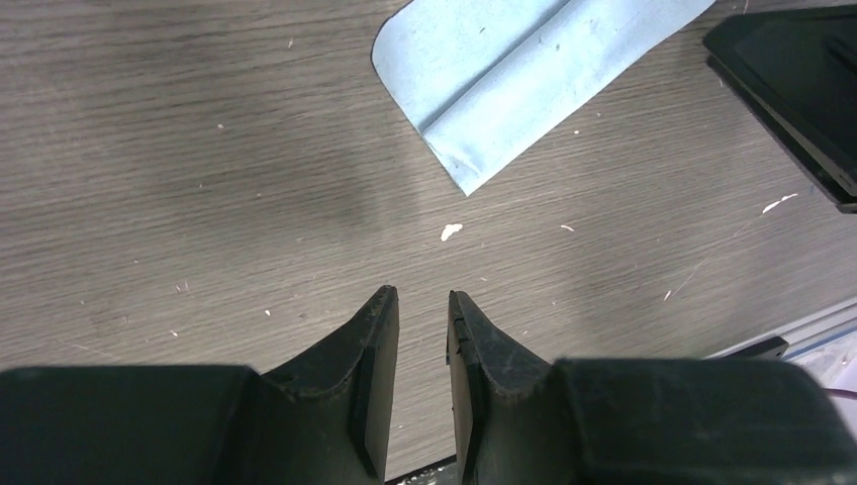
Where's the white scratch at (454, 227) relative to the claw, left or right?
Right

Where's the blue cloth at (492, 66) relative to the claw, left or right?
Right

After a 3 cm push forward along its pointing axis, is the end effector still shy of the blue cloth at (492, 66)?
Yes

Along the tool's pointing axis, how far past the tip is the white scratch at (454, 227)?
4.5 cm

